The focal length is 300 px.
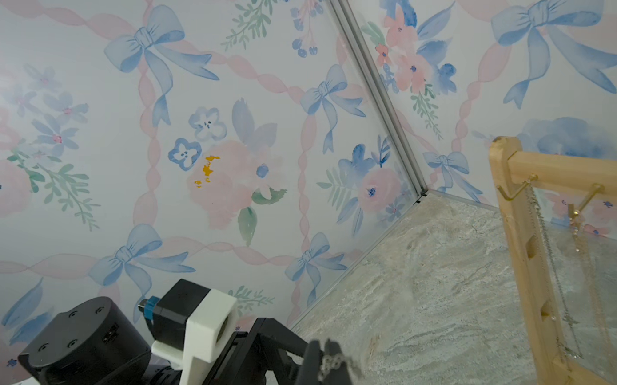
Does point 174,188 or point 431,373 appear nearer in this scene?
point 431,373

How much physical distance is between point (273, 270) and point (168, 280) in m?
0.236

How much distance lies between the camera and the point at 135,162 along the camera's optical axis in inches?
23.78

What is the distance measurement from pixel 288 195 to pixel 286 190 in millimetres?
15

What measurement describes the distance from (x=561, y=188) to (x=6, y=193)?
2.535ft

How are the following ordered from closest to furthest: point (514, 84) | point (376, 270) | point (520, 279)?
point (520, 279) → point (514, 84) → point (376, 270)

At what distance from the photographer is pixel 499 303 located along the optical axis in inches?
20.08

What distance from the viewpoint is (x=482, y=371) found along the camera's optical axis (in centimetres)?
45.1

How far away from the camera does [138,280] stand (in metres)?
0.653

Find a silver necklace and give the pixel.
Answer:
(333, 363)

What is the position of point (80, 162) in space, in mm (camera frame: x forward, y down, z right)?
(572, -52, -413)

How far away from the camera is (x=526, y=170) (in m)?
0.221

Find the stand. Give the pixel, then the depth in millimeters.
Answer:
(525, 242), 266 millimeters

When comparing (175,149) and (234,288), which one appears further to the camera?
(234,288)

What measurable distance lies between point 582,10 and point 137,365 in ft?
1.979

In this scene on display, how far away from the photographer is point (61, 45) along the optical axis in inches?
20.77

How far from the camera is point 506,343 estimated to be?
1.503 feet

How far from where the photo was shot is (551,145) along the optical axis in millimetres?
490

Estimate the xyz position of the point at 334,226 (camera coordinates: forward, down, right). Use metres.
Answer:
(0.825, 0.088, 0.072)
